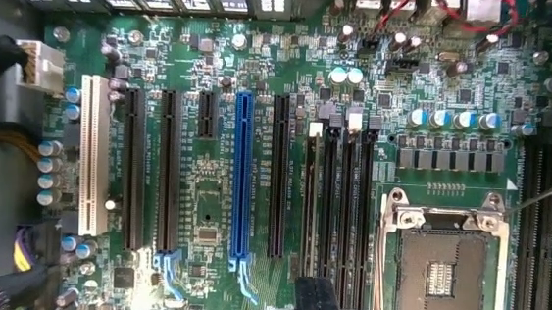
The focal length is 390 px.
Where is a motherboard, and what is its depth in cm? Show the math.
Position in the image: (228, 160)
Opposite edges: (38, 198), (524, 166)
Size in the image = √((524 − 38)² + (198 − 166)²) = 487 px
Real size ≈ 27.0 cm
Depth = focal length × real size ÷ size in the image = 390 × 27.0 ÷ 487 = 21.6 cm
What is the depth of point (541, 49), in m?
0.215
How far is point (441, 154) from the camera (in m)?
0.212
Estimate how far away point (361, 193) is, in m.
0.214
